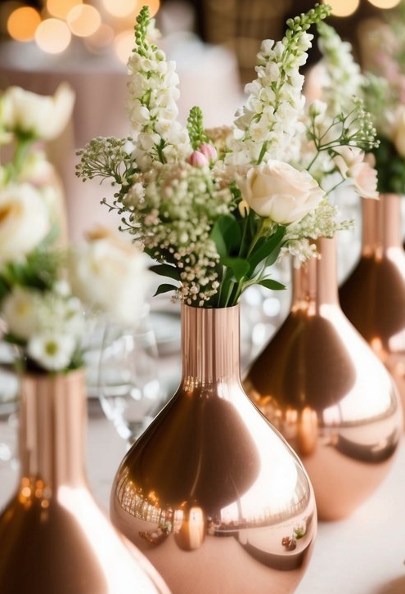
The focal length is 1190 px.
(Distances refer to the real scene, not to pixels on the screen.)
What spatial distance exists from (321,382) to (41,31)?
22.2 feet

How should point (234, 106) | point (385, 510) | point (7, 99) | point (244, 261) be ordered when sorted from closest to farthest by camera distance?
1. point (7, 99)
2. point (244, 261)
3. point (385, 510)
4. point (234, 106)

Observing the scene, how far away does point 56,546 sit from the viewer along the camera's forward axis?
0.90 meters

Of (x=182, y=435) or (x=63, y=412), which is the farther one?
(x=182, y=435)

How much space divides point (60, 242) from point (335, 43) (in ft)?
2.59

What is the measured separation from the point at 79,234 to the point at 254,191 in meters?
3.17

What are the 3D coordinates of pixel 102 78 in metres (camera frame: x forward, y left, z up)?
(6.31, 0.53, 1.16)

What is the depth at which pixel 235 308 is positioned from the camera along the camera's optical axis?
1.10 meters

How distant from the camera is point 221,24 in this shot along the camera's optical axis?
9058 millimetres

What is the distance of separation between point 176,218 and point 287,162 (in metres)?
0.26

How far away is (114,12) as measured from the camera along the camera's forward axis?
7.38 m

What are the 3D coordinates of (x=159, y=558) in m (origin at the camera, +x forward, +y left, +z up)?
(1.11, 0.04, -0.24)

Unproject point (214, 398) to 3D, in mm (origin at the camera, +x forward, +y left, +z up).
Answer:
(1115, -11, -94)

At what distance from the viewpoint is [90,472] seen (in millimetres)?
1520

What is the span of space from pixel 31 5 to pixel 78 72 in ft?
11.4

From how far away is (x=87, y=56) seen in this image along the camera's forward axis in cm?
696

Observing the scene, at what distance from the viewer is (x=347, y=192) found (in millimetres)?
2122

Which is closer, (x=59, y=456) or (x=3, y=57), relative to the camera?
(x=59, y=456)

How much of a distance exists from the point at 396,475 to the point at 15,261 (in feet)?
2.70

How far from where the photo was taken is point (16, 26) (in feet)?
28.9

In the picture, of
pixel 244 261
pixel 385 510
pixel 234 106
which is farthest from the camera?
pixel 234 106

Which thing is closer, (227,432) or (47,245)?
(47,245)

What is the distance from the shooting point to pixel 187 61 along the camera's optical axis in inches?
266
